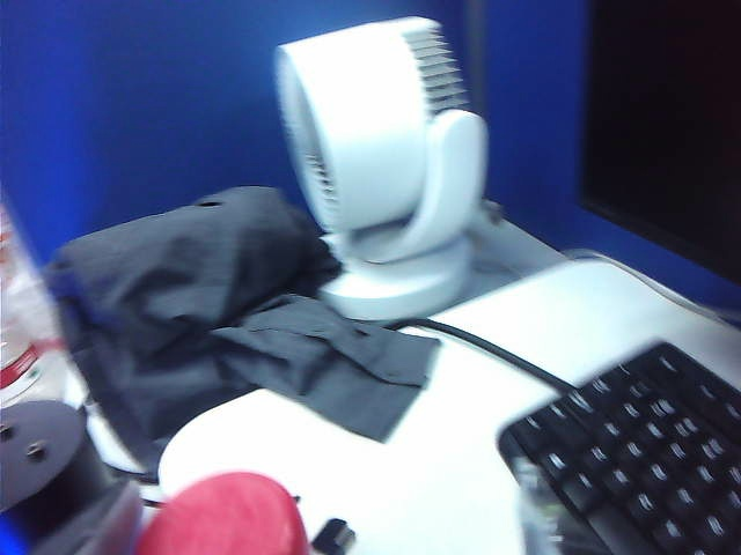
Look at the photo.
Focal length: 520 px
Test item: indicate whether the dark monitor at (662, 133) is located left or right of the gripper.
right
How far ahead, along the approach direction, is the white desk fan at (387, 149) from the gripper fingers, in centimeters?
around 40.7 cm
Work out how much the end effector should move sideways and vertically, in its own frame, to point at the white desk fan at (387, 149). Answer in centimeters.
right 1.0 cm, down 7.1 cm
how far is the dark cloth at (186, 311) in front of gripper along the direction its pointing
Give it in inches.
around 12.0 in
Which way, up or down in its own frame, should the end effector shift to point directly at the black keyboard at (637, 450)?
down
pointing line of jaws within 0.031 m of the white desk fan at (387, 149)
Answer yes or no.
no
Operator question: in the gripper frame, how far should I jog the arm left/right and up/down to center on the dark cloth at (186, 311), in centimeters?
left 16.1 cm, down 18.1 cm
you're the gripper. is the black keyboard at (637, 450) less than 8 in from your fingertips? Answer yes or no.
no
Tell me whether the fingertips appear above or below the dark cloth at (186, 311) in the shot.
below
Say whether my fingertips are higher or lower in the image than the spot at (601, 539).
higher
